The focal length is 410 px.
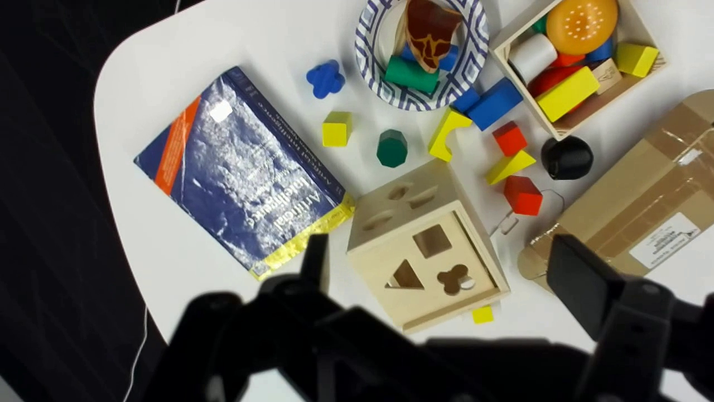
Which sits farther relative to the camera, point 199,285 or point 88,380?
point 88,380

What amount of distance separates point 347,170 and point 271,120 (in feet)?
0.411

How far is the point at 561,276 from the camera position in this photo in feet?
0.487

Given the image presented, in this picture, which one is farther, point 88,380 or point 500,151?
point 88,380

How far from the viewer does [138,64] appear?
21.07 inches

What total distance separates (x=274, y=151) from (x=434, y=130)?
0.211 meters

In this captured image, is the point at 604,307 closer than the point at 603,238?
Yes

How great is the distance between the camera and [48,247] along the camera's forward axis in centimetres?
172.0

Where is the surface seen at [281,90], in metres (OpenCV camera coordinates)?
(-0.105, -0.148, 0.539)

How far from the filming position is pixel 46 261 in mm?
1753

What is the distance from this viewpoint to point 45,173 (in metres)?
1.569

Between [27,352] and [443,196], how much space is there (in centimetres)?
243.2

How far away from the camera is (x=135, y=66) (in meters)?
0.537

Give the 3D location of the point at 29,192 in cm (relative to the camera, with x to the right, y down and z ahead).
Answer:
(-130.5, -3.8, 161.2)

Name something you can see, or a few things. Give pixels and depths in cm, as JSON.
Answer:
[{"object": "green block", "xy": [392, 148], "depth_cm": 51.5}]

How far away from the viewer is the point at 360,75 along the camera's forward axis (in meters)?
0.523

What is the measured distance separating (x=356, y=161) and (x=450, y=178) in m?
0.152

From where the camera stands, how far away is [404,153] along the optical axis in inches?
20.37
